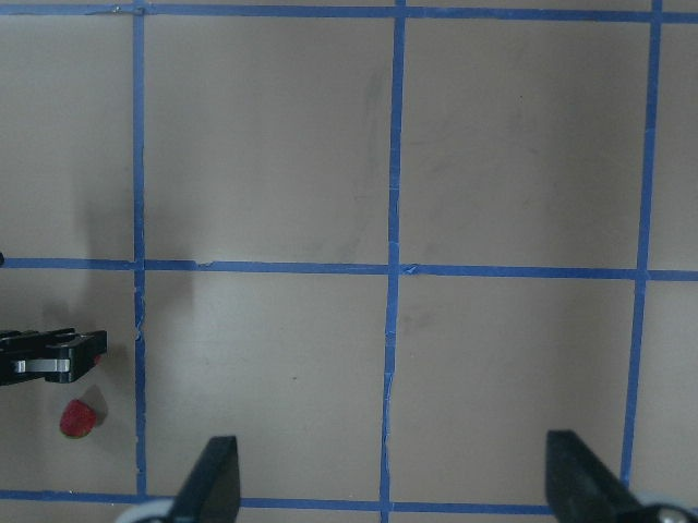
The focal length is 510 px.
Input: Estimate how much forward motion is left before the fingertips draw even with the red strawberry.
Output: 11.7 inches.
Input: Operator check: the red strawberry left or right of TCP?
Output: Left.
